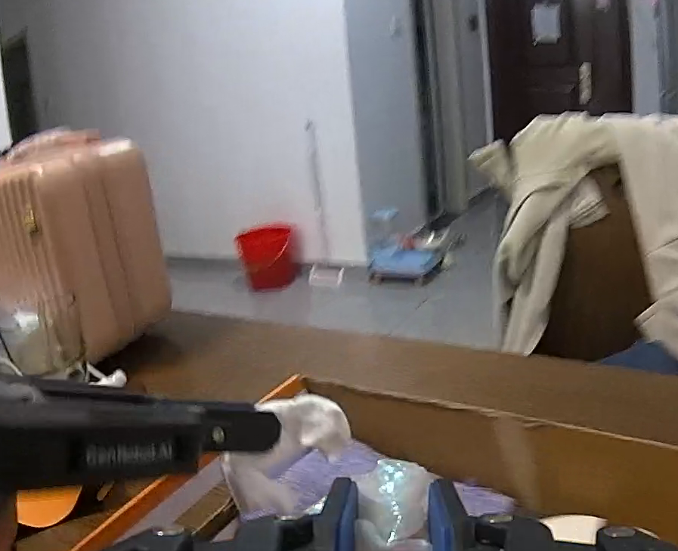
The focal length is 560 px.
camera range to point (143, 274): 2 ft
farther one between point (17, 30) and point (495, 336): Point (17, 30)
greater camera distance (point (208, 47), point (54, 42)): Point (54, 42)
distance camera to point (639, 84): 12 ft
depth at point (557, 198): 3 ft
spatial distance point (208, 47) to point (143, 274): 9 ft
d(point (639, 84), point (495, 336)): 9 ft
